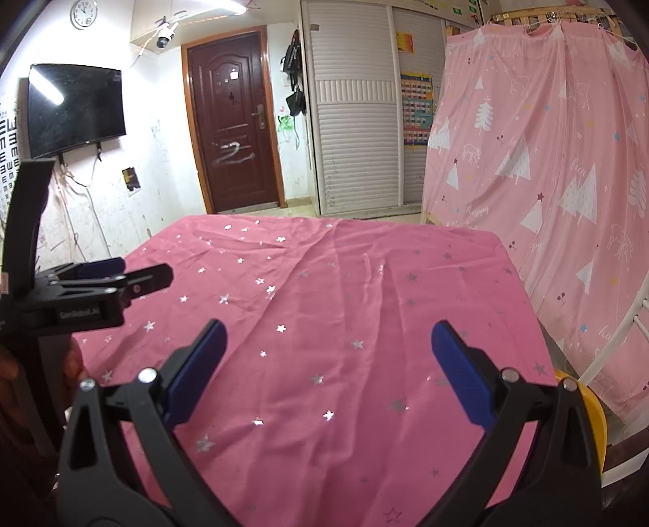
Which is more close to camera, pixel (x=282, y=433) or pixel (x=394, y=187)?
pixel (x=282, y=433)
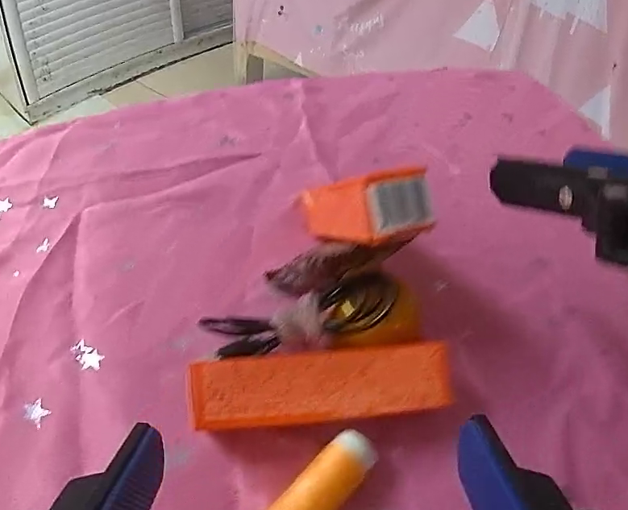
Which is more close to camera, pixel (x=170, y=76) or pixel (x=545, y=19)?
pixel (x=545, y=19)
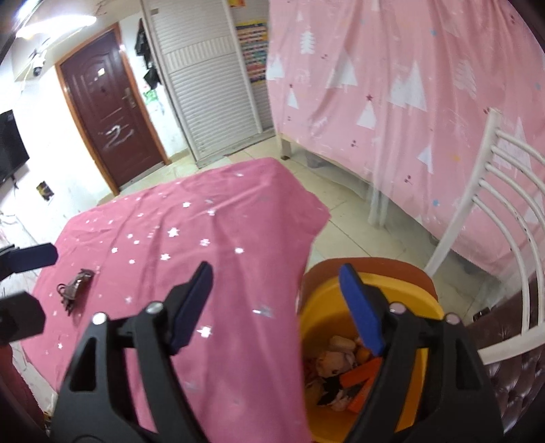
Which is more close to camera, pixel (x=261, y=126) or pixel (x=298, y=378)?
pixel (x=298, y=378)
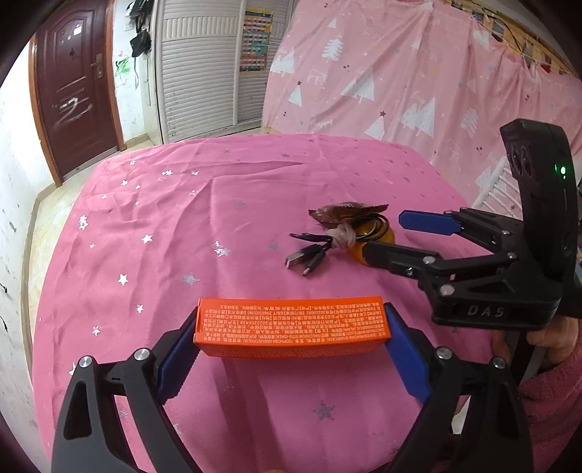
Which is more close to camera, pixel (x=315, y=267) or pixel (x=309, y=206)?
pixel (x=315, y=267)
